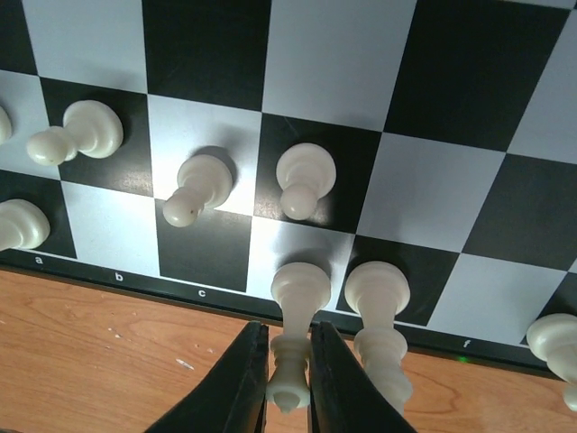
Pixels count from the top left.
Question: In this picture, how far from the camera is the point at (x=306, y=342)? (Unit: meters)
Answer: 0.092 m

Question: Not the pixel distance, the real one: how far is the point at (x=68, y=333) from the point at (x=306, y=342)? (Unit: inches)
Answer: 5.8 in

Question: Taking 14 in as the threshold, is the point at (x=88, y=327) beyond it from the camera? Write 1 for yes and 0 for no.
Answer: 0

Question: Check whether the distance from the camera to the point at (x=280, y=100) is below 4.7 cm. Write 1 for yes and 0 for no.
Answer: 0

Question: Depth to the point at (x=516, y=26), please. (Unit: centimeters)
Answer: 7.6 cm

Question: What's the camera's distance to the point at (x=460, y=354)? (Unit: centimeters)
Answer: 12.5 cm

